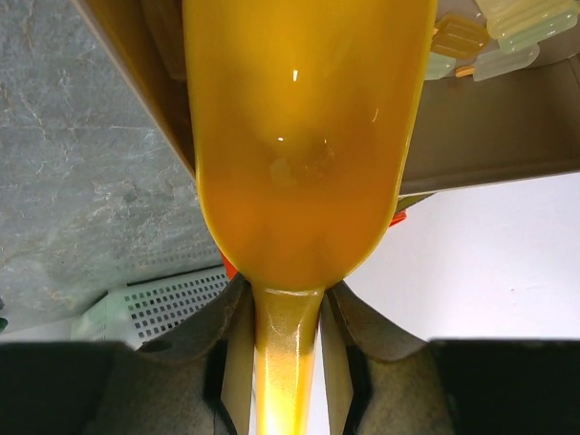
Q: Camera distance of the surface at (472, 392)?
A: That's 32 millimeters.
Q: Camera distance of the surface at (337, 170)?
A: That's 101 millimeters.
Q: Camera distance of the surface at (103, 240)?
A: That's 325 millimeters.
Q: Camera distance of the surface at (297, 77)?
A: That's 92 millimeters.
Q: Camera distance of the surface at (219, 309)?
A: That's 99 millimeters.
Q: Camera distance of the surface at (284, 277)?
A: That's 111 millimeters.
